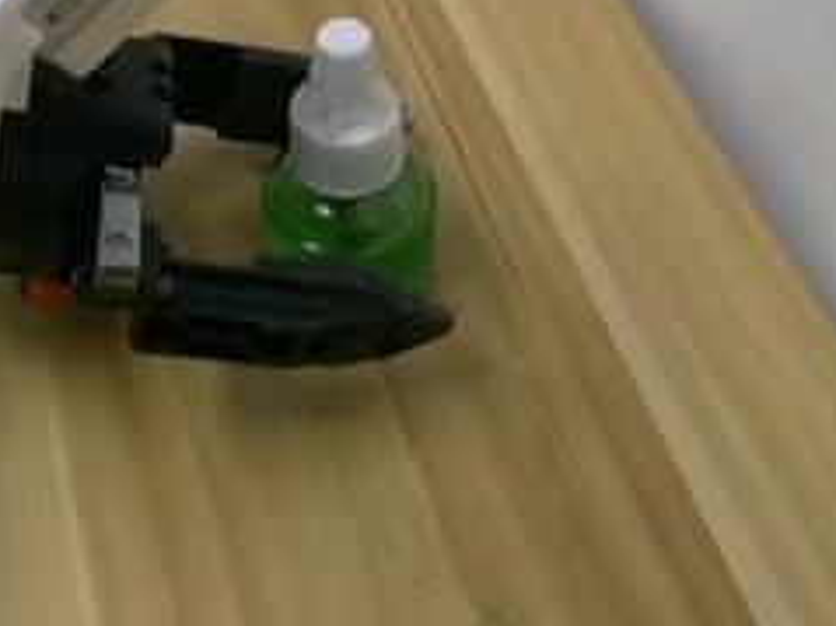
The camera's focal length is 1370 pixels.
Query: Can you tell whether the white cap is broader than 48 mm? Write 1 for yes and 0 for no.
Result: 0
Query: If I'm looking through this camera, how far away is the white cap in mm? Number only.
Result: 349
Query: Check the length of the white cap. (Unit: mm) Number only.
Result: 46
